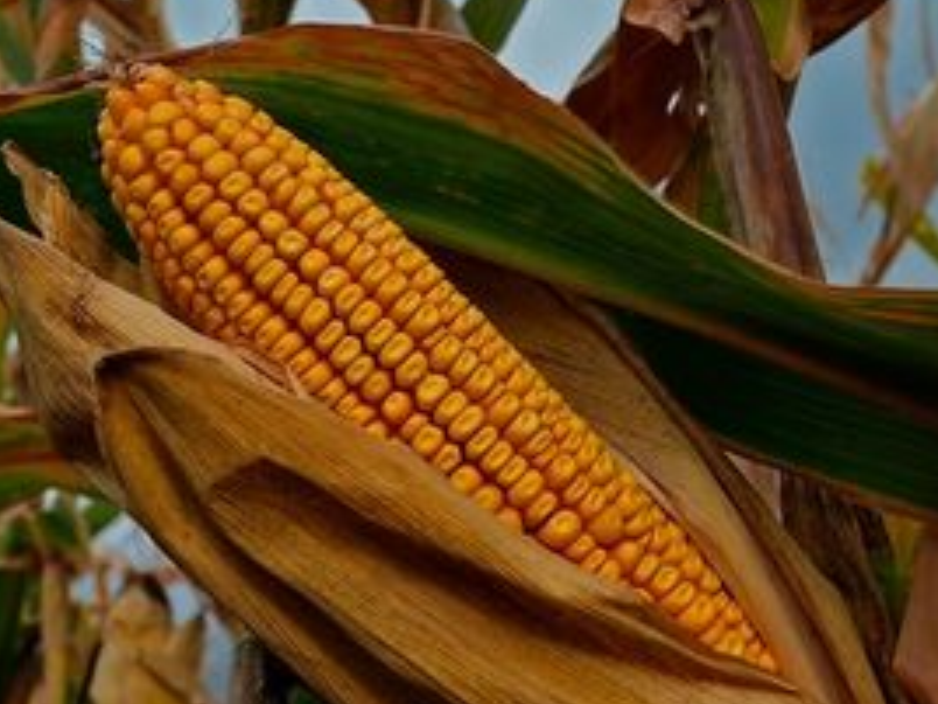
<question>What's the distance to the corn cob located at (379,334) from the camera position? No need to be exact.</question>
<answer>About 321 mm.</answer>
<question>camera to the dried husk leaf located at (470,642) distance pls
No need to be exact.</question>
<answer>About 301 mm.</answer>
